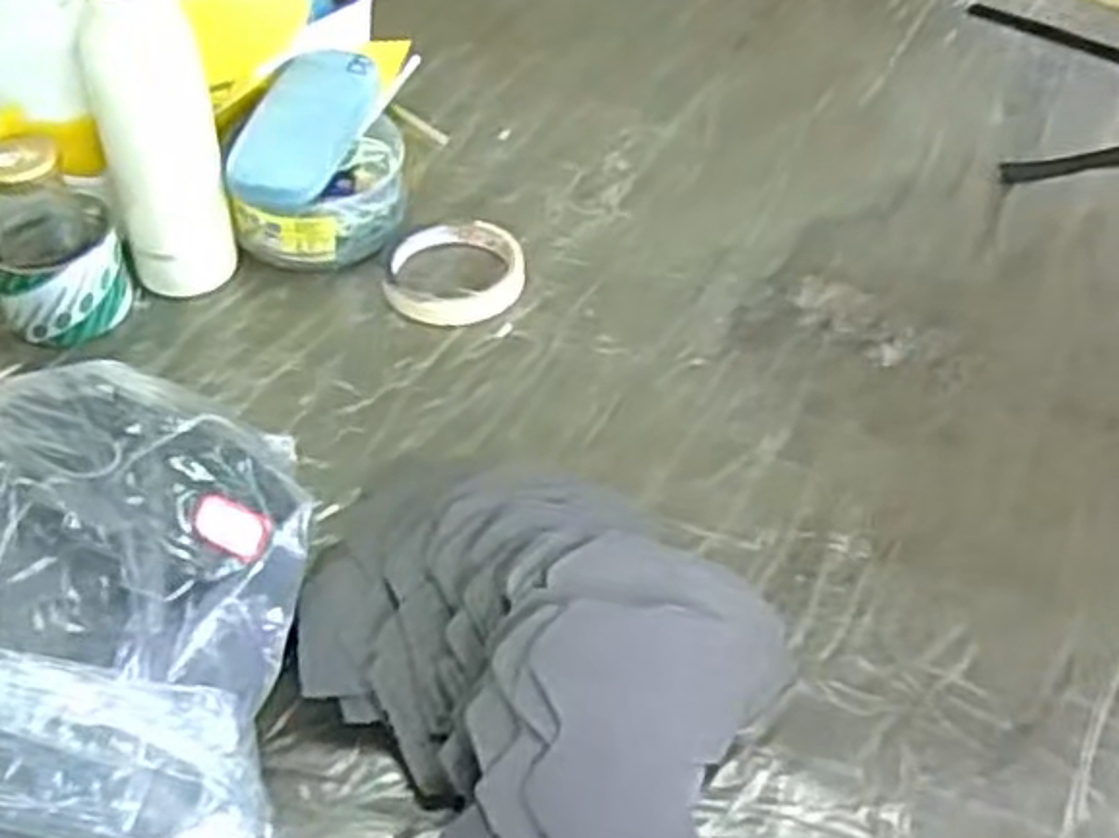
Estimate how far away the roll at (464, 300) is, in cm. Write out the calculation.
Endpoints: (384, 277), (526, 277)
True size ≈ 9.2 cm
Apparent size = 526 − 384 = 142 px
Focal length ≈ 1180 px
Distance = focal length × true size ÷ apparent size = 1180 × 9.2 ÷ 142 = 76.5 cm
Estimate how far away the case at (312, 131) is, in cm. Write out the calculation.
Endpoints: (357, 52), (252, 205)
True size ≈ 12.3 cm
Apparent size = √((357 − 252)² + (205 − 52)²) = 186 px
Distance = focal length × true size ÷ apparent size = 1180 × 12.3 ÷ 186 = 78.0 cm
